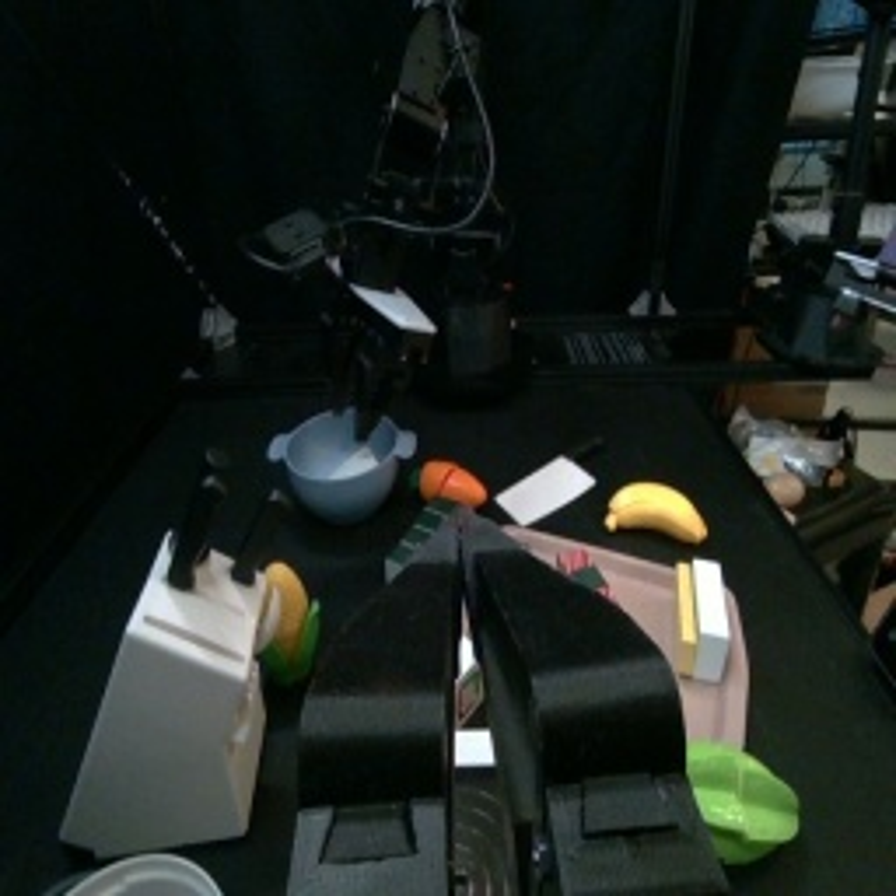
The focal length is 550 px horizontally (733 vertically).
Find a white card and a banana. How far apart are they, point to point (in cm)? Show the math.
White card: pixel (544, 491), depth: about 55.2 cm
Banana: pixel (656, 512), depth: about 49.4 cm
Gap in the image plane: about 9.2 cm
Depth gap = 55.2 - 49.4 = 5.8 cm
Straight-line distance = sqrt(gap in the image plane^2 + depth gap^2) = sqrt(9.2^2 + 5.8^2) = 10.9 cm
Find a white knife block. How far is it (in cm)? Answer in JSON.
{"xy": [169, 694], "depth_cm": 28.3}
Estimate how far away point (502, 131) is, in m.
0.821
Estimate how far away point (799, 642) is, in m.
0.412
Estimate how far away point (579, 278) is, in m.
0.885
